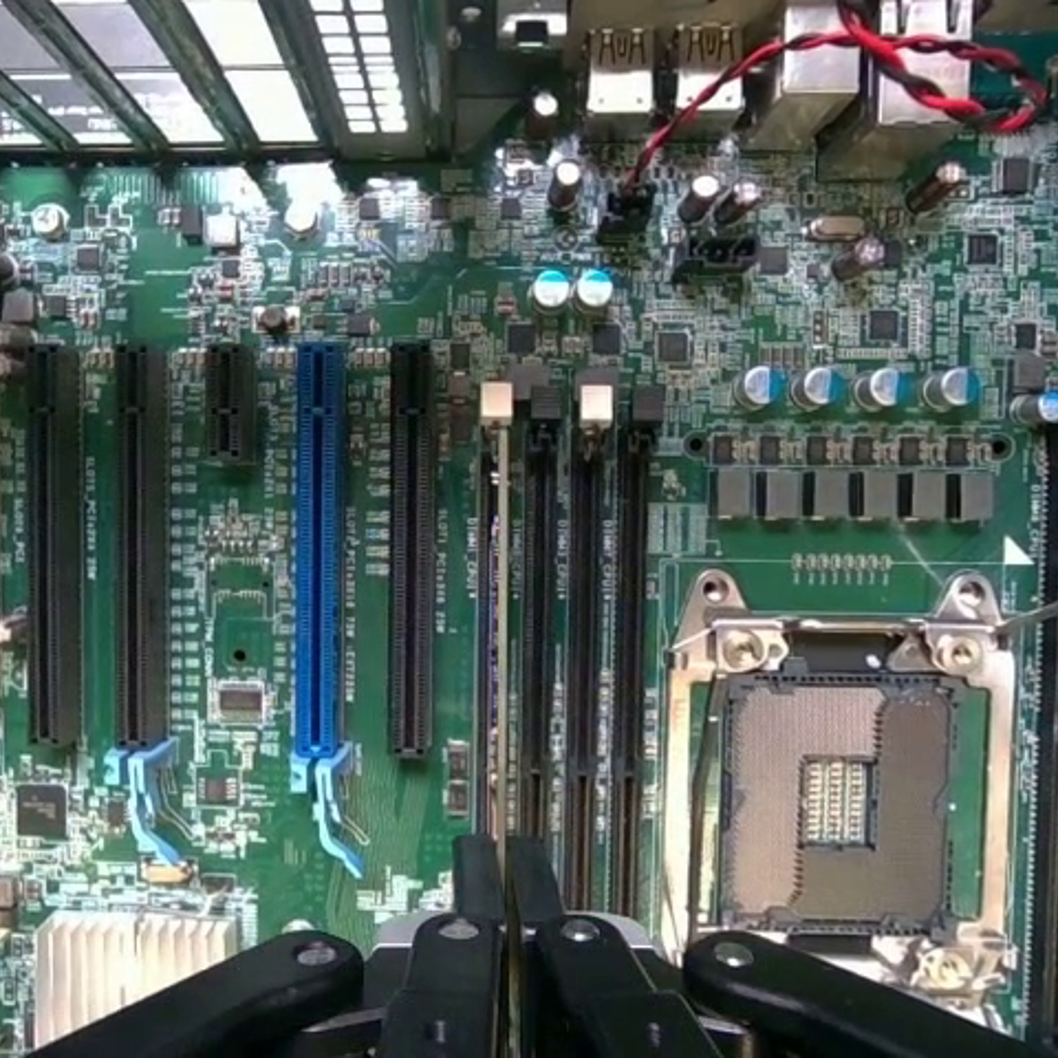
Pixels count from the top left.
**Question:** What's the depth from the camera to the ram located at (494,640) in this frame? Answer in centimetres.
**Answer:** 19.5 centimetres

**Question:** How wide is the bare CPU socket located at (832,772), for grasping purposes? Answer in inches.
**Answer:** 1.9 inches

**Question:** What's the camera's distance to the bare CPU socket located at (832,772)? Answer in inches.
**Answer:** 7.6 inches

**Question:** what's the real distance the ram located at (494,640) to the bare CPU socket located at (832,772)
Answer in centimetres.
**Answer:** 8.1 centimetres

